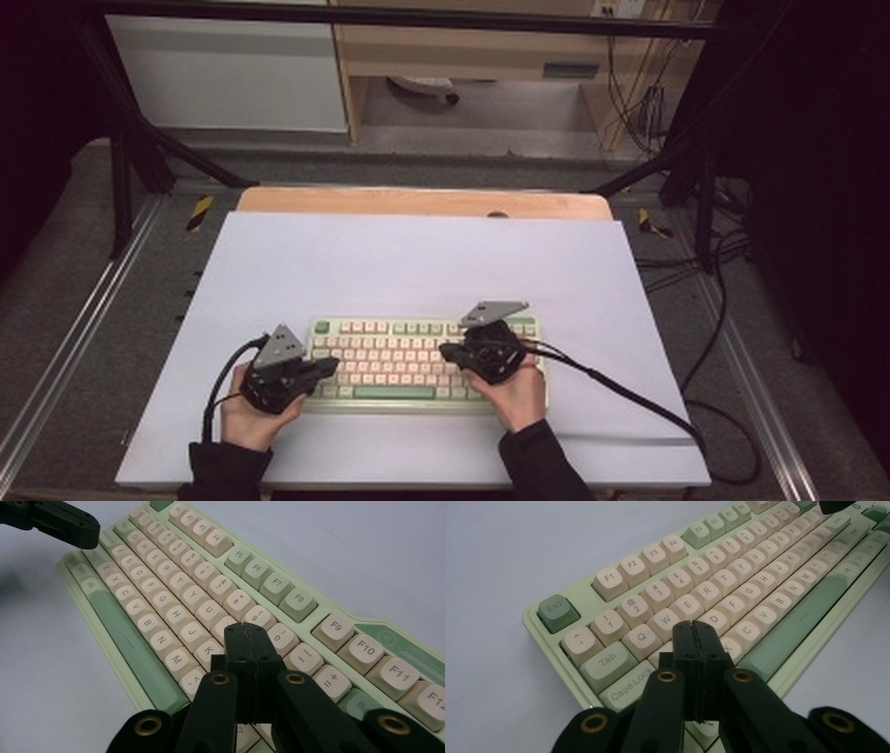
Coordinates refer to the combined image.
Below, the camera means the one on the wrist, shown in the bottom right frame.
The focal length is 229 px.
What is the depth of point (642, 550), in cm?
16.2
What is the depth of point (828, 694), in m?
0.151
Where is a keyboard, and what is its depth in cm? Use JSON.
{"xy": [717, 590], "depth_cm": 15.8}
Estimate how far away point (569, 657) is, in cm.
12.8
